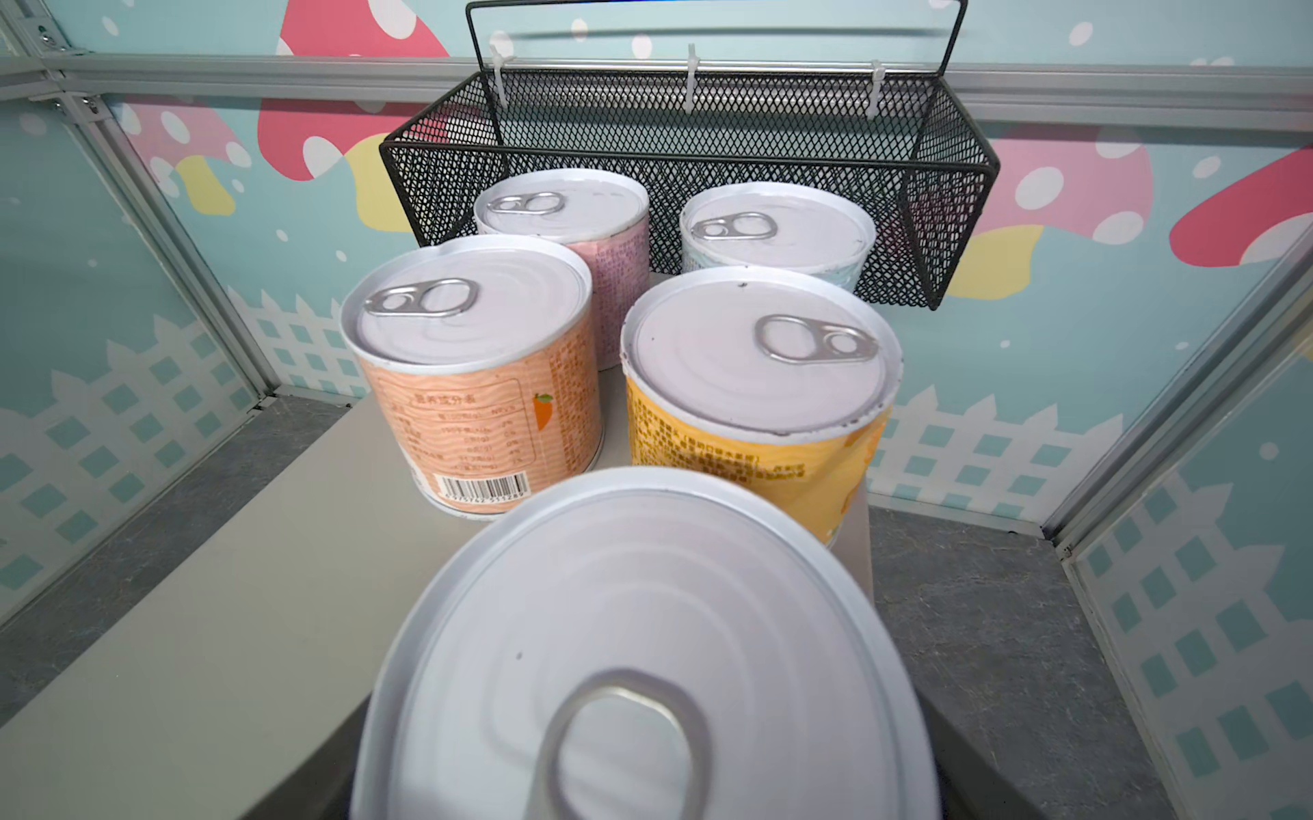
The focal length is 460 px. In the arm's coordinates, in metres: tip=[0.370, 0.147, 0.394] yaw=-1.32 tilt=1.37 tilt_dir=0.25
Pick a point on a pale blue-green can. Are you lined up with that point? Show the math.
Pale blue-green can: at (774, 226)
Where the gripper would land if lowered vertically: (640, 654)
Offset right in the image ≈ 0.052 m
Offset up in the image ≈ 0.136 m
Image right, in the arm's axes = (cos(yaw), sin(yaw)) = (cos(-1.32), sin(-1.32)) = (0.248, -0.969)
Image up, in the arm's axes = (-sin(yaw), cos(yaw)) = (0.969, 0.248)
Move = offset right * image right + offset up * image up = 0.052 * (0.248, -0.969) + 0.136 * (0.969, 0.248) = (0.145, -0.017) m
New position = tip + move = (0.370, 0.147) + (0.145, -0.017) = (0.515, 0.130) m
Length of the move = sqrt(0.145^2 + (-0.017)^2) = 0.146 m
Lined up (within 0.02 m)? 0.146 >= 0.02, so no
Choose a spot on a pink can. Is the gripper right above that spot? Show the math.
Pink can: at (561, 213)
Where the gripper would land if lowered vertically: (640, 654)
Offset right in the image ≈ -0.033 m
Offset up in the image ≈ 0.153 m
Image right, in the arm's axes = (cos(yaw), sin(yaw)) = (cos(-1.32), sin(-1.32)) = (0.248, -0.969)
Image up, in the arm's axes = (-sin(yaw), cos(yaw)) = (0.969, 0.248)
Move = offset right * image right + offset up * image up = -0.033 * (0.248, -0.969) + 0.153 * (0.969, 0.248) = (0.140, 0.070) m
New position = tip + move = (0.370, 0.147) + (0.140, 0.070) = (0.510, 0.217) m
Length of the move = sqrt(0.140^2 + 0.070^2) = 0.157 m
Lined up (within 0.02 m)? 0.157 >= 0.02, so no
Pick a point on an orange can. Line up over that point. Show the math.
Orange can: at (468, 334)
Where the gripper would land if lowered vertically: (640, 654)
Offset right in the image ≈ -0.050 m
Offset up in the image ≈ 0.071 m
Image right, in the arm's axes = (cos(yaw), sin(yaw)) = (cos(-1.32), sin(-1.32)) = (0.248, -0.969)
Image up, in the arm's axes = (-sin(yaw), cos(yaw)) = (0.969, 0.248)
Move = offset right * image right + offset up * image up = -0.050 * (0.248, -0.969) + 0.071 * (0.969, 0.248) = (0.056, 0.066) m
New position = tip + move = (0.370, 0.147) + (0.056, 0.066) = (0.426, 0.213) m
Length of the move = sqrt(0.056^2 + 0.066^2) = 0.087 m
Lined up already (within 0.02 m)? 0.087 >= 0.02, so no
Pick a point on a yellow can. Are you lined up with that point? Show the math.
Yellow can: at (759, 356)
Where the gripper would land if lowered vertically: (640, 654)
Offset right in the image ≈ 0.032 m
Offset up in the image ≈ 0.060 m
Image right, in the arm's axes = (cos(yaw), sin(yaw)) = (cos(-1.32), sin(-1.32)) = (0.248, -0.969)
Image up, in the arm's axes = (-sin(yaw), cos(yaw)) = (0.969, 0.248)
Move = offset right * image right + offset up * image up = 0.032 * (0.248, -0.969) + 0.060 * (0.969, 0.248) = (0.066, -0.016) m
New position = tip + move = (0.370, 0.147) + (0.066, -0.016) = (0.436, 0.131) m
Length of the move = sqrt(0.066^2 + (-0.016)^2) = 0.068 m
Lined up (within 0.02 m)? 0.068 >= 0.02, so no
